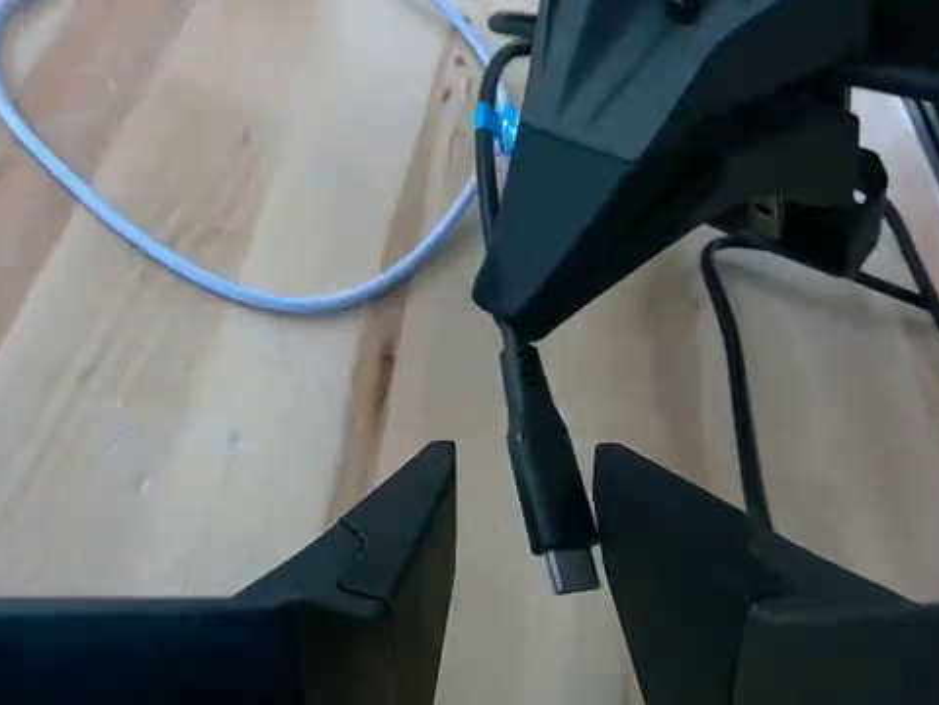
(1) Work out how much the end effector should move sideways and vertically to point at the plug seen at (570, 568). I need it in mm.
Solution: 6 mm right, 7 mm down
